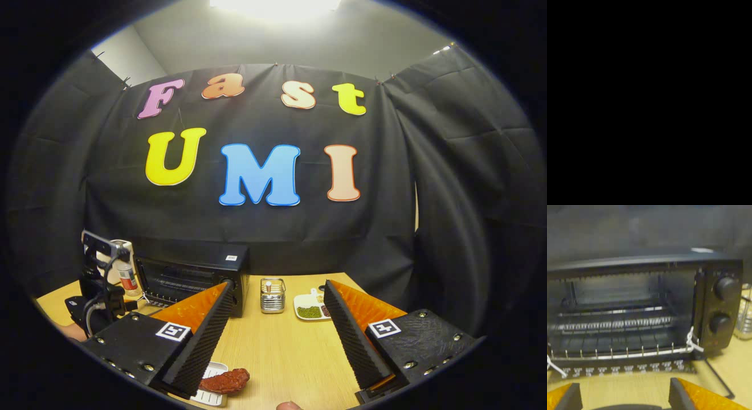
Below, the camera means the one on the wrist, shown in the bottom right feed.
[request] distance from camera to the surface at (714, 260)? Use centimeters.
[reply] Around 27.2 centimeters
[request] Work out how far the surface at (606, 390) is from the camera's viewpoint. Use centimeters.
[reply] Around 28.9 centimeters
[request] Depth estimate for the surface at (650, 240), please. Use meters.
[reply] Around 0.612 meters
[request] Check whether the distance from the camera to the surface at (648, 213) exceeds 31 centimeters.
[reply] Yes
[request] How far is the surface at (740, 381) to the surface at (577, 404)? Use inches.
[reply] Around 10.8 inches
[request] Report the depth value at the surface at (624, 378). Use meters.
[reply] Around 0.318 meters
